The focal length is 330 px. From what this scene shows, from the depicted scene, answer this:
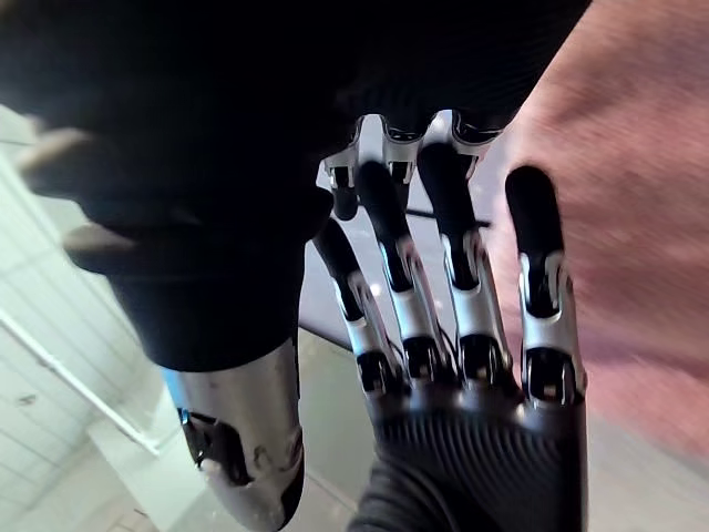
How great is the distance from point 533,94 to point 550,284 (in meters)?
0.106

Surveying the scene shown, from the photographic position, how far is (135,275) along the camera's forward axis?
0.060m

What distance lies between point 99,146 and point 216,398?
5.2 centimetres

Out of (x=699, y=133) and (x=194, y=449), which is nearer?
(x=194, y=449)

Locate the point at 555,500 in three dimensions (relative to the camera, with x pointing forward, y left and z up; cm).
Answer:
(11.5, -7.3, -7.7)

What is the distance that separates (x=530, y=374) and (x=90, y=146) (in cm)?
13.7

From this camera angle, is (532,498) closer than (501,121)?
No

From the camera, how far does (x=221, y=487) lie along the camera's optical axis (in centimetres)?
8.5

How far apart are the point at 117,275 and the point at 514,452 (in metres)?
0.131

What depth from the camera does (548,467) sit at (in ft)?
0.381

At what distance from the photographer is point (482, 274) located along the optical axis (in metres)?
0.138

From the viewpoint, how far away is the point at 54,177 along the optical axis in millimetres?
56

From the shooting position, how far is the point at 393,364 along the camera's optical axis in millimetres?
142

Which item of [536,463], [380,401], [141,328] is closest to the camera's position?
[141,328]

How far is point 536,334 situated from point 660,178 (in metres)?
0.108

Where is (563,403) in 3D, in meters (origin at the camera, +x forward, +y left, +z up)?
(0.112, -0.073, -0.042)

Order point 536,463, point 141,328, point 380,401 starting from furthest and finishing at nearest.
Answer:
point 380,401 → point 536,463 → point 141,328

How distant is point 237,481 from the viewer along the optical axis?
0.084 meters

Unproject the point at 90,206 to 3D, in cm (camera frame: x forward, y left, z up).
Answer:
(5.1, 3.9, 1.1)

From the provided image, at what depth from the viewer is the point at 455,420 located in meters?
0.124

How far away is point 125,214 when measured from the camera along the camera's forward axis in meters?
0.053

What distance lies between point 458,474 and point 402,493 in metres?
0.024

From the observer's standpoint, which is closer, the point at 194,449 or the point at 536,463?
the point at 194,449
